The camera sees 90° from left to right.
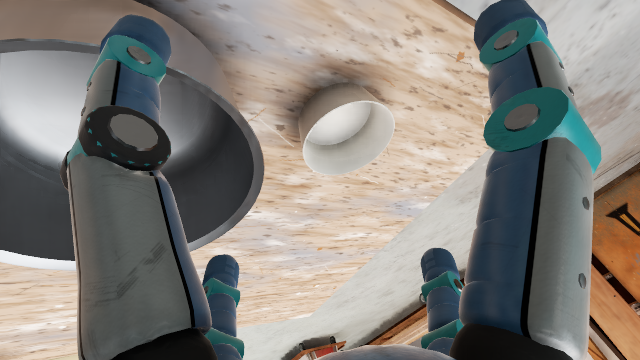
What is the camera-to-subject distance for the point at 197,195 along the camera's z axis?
361 mm

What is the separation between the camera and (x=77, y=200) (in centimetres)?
5.2

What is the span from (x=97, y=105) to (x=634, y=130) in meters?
4.059

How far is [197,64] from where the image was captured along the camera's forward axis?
0.233 m

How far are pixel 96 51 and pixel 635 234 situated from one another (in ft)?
16.451

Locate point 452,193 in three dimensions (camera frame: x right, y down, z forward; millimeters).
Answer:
(1103, 112, 2684)

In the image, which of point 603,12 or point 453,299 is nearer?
point 453,299

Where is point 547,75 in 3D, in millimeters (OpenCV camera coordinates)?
(44, -20, 63)

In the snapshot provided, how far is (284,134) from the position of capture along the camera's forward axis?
1.377 feet

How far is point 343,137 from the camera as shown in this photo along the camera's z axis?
1.501ft

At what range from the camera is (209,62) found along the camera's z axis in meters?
0.263

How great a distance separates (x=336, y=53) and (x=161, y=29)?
0.287 m

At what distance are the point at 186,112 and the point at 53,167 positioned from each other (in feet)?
0.467

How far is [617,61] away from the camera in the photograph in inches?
79.60

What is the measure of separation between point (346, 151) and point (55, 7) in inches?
13.07

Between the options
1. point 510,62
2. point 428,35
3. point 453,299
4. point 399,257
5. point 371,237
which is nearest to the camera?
point 510,62

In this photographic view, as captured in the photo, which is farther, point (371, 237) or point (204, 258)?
point (371, 237)

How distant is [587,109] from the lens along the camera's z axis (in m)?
2.352

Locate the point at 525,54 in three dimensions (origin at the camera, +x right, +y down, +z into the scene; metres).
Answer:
(0.044, -0.027, 0.069)

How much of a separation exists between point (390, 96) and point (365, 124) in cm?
5.0

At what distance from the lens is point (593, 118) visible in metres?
2.484

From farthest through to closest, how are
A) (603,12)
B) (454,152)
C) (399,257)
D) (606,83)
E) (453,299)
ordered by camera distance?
1. (399,257)
2. (606,83)
3. (603,12)
4. (454,152)
5. (453,299)

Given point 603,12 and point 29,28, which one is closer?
point 29,28
